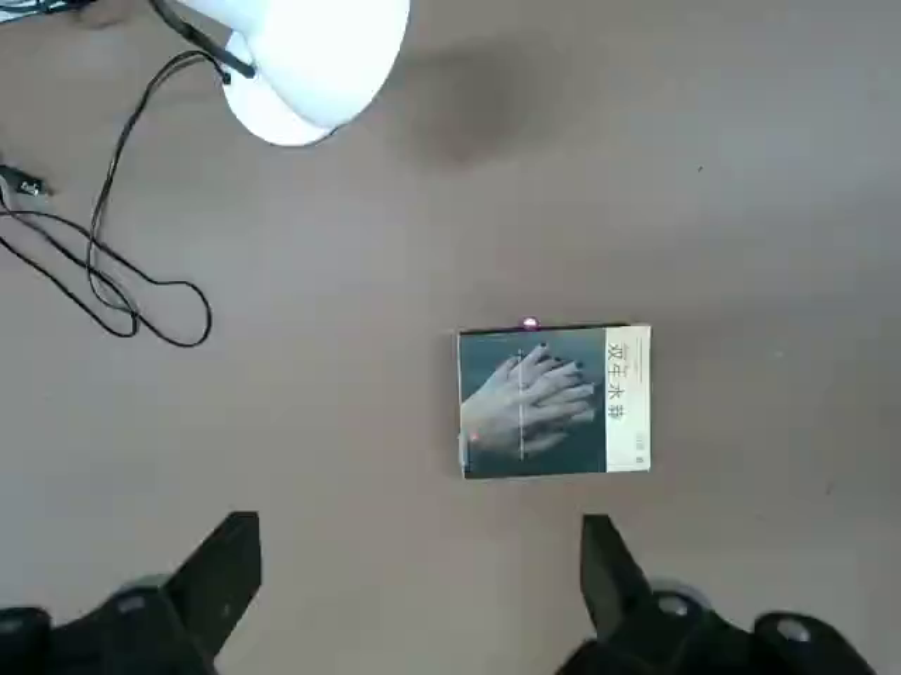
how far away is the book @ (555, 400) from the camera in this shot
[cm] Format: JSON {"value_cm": 59.7}
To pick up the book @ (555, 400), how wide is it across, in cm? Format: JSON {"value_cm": 21.1}
